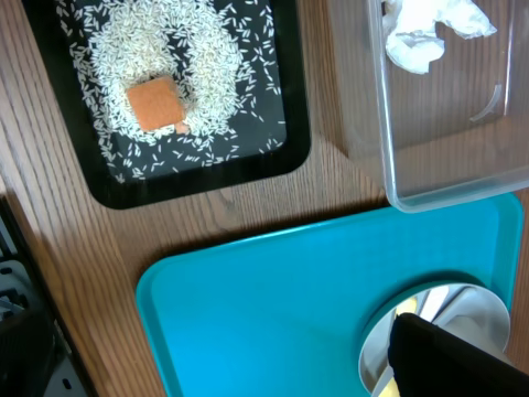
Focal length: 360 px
- the black tray seen at (x=128, y=194) to the orange cube seen at (x=152, y=97) straight line: 0.093 meters
- depth to the black tray: 0.326 meters
- the orange cube width estimate: 0.036 meters
- the orange cube observed depth: 0.282 meters
